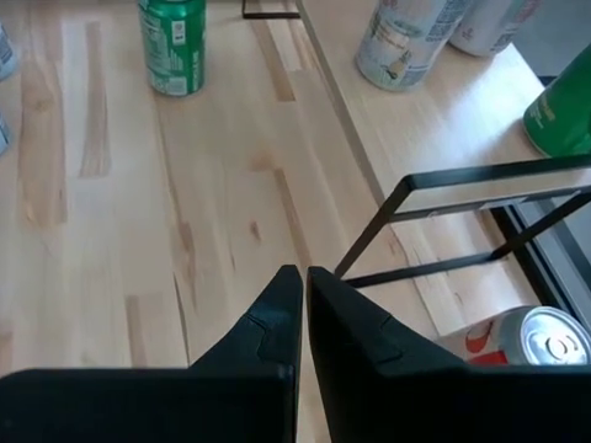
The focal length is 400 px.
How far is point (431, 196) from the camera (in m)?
0.241
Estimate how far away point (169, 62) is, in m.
0.410
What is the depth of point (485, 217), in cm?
45.4
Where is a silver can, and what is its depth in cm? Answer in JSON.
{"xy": [414, 23], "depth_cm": 25.6}
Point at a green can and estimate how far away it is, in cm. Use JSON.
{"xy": [172, 19], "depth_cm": 36.8}
